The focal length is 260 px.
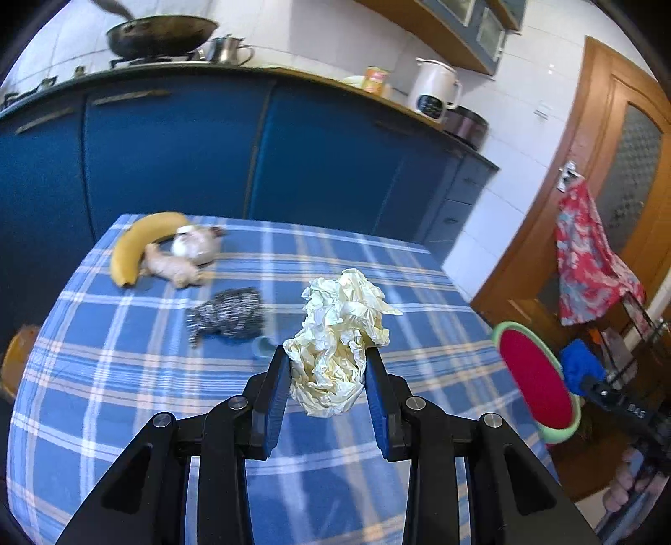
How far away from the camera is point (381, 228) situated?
924 mm

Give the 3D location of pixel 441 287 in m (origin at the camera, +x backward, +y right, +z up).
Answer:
(-0.378, 0.174, -0.002)

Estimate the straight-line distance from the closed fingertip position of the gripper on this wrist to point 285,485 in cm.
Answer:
10.3

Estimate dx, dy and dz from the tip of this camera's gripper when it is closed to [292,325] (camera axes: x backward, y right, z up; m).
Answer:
(-0.117, -0.036, -0.002)

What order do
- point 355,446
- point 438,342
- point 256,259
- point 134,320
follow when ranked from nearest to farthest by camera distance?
1. point 355,446
2. point 134,320
3. point 438,342
4. point 256,259

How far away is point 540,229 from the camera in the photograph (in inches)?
37.29

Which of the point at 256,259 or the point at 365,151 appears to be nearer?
the point at 256,259

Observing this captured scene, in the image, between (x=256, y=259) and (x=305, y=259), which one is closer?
(x=256, y=259)

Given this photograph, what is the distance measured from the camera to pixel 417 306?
32.1 centimetres

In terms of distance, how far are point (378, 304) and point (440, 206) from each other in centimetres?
110.8

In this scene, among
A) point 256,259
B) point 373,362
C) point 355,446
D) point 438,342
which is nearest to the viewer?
point 373,362

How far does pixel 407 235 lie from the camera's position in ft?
3.48

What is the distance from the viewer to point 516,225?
108.4 centimetres

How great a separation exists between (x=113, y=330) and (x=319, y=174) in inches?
22.84

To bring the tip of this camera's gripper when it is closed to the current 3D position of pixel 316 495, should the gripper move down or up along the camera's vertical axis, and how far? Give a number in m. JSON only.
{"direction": "down", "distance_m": 0.107}

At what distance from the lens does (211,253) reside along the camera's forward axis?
0.27m

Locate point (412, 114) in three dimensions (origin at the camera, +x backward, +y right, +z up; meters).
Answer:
(-0.607, 0.241, 0.503)

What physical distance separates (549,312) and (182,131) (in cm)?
160.1

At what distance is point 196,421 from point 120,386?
14.3 cm

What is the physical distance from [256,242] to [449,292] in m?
0.29

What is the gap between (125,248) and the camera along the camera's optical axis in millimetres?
214

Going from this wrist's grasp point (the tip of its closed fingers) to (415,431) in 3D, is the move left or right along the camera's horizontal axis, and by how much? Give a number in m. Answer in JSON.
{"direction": "right", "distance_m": 0.027}

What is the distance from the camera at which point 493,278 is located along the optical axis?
122.7cm

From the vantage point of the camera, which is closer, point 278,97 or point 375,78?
point 278,97

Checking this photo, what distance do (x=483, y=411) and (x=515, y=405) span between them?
65 mm

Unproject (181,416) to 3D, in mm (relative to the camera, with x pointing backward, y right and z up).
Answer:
(-148, -107, -94)

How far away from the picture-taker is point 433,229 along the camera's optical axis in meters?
1.15
